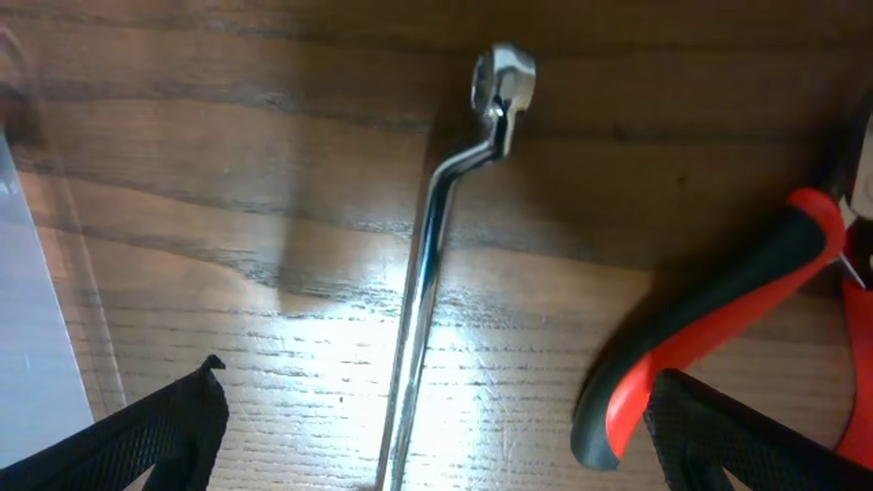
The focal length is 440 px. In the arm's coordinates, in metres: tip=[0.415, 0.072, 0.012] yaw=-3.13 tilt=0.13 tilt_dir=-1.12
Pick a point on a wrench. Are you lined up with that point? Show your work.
Wrench: at (444, 217)
Going straight down, the gripper lands at: (437, 347)
Offset right in the image: about 0.001 m
Offset up in the image: about 0.036 m
Image right, in the arm's axes = (cos(yaw), sin(yaw)) = (cos(-3.13), sin(-3.13)) = (-1.000, -0.012)
Image up, in the arm's axes = (-sin(yaw), cos(yaw)) = (0.012, -1.000)
Move = offset right * image right + offset up * image up = 0.001 * (-1.000, -0.012) + 0.036 * (0.012, -1.000) = (-0.001, -0.036) m
New position = tip + move = (0.415, 0.072) + (-0.001, -0.036) = (0.414, 0.036) m
Distance to move = sqrt((-0.001)^2 + (-0.036)^2) = 0.036 m
Lined up (within 0.02 m)? 0.036 >= 0.02, so no
